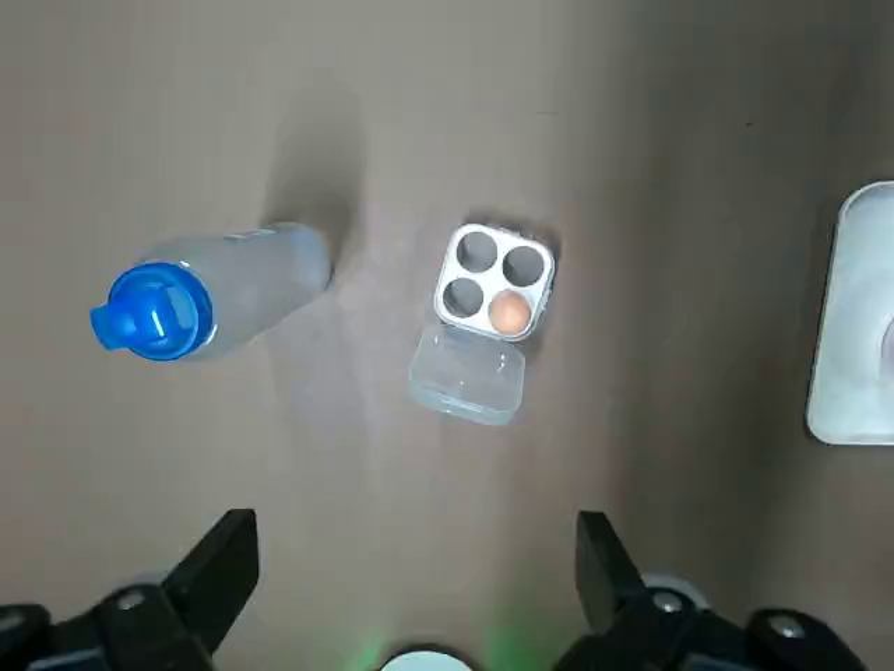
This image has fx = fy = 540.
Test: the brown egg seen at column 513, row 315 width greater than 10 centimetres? no
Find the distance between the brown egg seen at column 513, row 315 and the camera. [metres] 0.514 metres or so.
